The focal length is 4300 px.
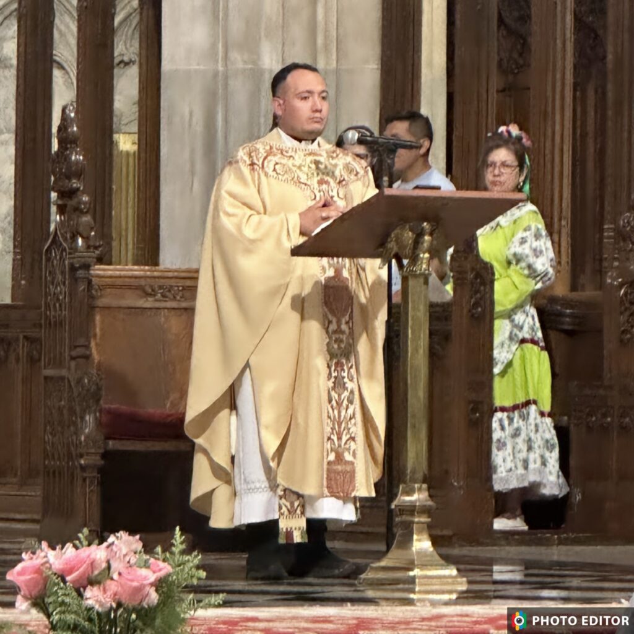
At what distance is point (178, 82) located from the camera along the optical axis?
2253 centimetres

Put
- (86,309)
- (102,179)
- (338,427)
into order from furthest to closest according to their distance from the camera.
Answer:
1. (102,179)
2. (86,309)
3. (338,427)

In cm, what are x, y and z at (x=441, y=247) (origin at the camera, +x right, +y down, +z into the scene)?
(42, -23, 1452)

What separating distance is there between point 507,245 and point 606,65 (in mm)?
2916

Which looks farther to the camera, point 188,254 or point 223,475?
point 188,254

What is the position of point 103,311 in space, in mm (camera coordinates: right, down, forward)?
(-974, -24, 19578)

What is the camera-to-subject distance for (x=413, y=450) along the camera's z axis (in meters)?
14.2

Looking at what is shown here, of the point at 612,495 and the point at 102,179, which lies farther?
the point at 102,179

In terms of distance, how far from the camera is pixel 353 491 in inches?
614

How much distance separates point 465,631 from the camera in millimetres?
11617

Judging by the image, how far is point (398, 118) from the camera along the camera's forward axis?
2011 cm

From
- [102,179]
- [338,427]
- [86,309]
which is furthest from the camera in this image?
[102,179]

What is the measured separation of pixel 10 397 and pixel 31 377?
16 centimetres

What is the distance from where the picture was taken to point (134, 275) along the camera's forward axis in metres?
19.8

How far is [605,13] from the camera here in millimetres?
24297

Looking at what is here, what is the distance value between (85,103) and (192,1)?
5.51ft

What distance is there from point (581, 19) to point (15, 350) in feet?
12.7

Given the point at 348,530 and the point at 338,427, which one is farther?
the point at 348,530

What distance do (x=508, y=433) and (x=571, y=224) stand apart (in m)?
3.89

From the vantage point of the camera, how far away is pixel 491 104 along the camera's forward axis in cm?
2283

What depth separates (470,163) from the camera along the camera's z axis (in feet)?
74.6

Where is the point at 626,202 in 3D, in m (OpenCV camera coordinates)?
(1.48, -0.55, 20.62)

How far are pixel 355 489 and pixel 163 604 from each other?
21.9ft
